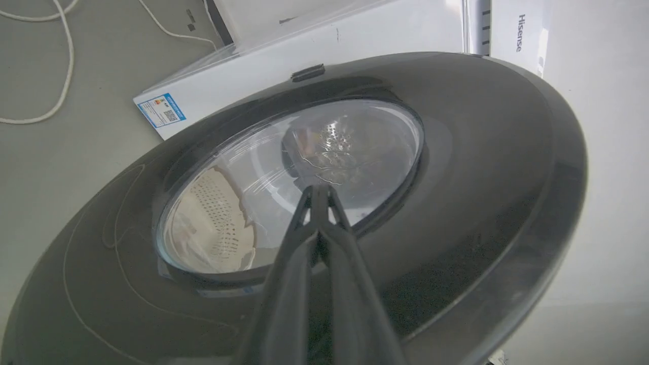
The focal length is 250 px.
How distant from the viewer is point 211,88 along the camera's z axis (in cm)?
56.3

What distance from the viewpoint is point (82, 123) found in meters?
0.494

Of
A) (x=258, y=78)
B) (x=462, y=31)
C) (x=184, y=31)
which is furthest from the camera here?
(x=184, y=31)

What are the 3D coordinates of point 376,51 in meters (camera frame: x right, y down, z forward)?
(0.101, -0.235, 0.460)

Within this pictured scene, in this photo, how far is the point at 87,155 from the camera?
497 millimetres

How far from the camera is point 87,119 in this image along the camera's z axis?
0.503 meters

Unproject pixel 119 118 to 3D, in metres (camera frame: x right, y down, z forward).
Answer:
(-0.477, -0.137, 0.562)

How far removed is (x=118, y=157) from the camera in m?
0.551

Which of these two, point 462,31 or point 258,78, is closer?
point 462,31

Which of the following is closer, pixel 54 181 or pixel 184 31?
pixel 54 181

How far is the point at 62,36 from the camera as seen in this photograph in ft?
1.545

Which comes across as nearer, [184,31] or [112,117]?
[112,117]

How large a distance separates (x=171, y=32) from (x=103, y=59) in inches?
9.62

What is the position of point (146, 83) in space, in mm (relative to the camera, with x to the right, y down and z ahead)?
(-463, -245, 633)

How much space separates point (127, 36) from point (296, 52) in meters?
0.463

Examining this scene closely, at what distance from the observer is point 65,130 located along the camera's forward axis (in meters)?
0.464

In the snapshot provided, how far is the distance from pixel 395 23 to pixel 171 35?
664 millimetres

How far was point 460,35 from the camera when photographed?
0.415 meters

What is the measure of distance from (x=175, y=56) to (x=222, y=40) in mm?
256

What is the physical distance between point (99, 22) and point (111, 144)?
28.7 centimetres

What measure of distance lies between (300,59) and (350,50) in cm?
10.1

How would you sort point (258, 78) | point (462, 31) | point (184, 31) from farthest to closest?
point (184, 31) → point (258, 78) → point (462, 31)

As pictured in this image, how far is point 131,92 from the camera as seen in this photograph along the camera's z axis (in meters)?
0.594
